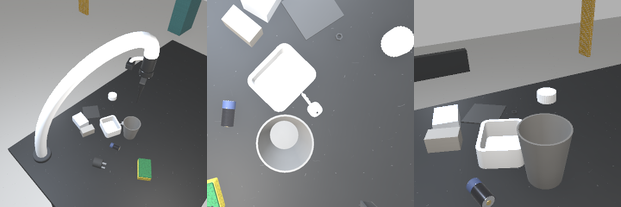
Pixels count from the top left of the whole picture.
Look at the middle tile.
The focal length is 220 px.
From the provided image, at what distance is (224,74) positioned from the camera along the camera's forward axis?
430 mm

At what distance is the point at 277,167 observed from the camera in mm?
345

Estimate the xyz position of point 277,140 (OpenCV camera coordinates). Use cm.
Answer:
(-6.6, 7.4, 43.9)

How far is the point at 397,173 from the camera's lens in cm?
47.4

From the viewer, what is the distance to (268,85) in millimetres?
438

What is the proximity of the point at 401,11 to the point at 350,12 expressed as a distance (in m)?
0.103

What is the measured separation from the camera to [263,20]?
1.449 feet

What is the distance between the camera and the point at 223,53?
43.0 cm

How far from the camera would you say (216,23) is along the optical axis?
0.429 meters

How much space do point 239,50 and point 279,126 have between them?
0.578 ft

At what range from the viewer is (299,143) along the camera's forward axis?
1.385 ft

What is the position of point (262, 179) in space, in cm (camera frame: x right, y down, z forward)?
(-9.7, 15.4, 43.8)

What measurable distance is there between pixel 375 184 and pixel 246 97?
1.040ft

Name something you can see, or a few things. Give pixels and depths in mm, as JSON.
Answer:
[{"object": "key", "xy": [312, 107], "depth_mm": 450}, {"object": "block", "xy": [242, 26], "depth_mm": 401}, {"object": "tray", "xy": [281, 77], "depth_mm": 442}, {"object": "cup", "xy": [284, 143], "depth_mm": 441}, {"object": "battery", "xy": [228, 113], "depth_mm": 405}, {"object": "nut", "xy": [340, 35], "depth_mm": 458}]
